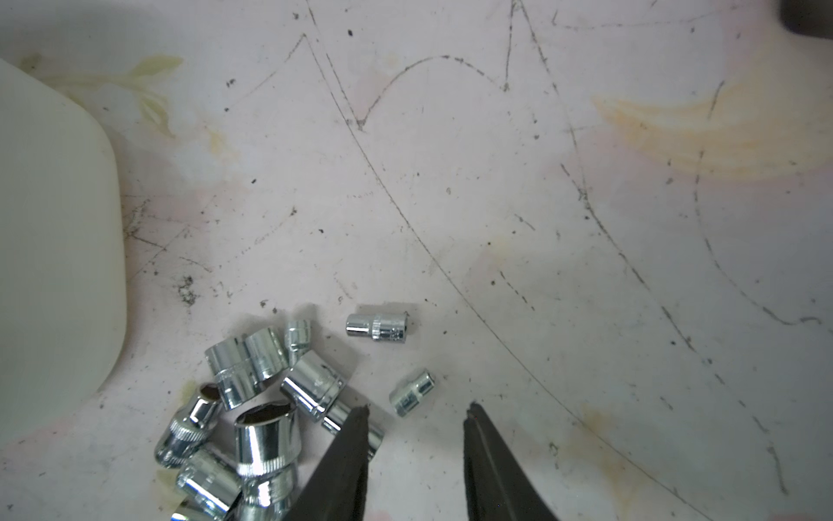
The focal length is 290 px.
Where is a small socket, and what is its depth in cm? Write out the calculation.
Pixel: (412, 393)
Edge pixels: (394, 408), (429, 373)
Size in pixels = √((429 - 394)² + (408 - 373)²) = 49 px
Real size ≈ 2.2 cm
Distance = focal length · real size / size in pixels = 290 · 2.2 / 49 = 13.0 cm
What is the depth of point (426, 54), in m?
0.144
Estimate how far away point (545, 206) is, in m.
0.134
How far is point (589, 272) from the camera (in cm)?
13.0
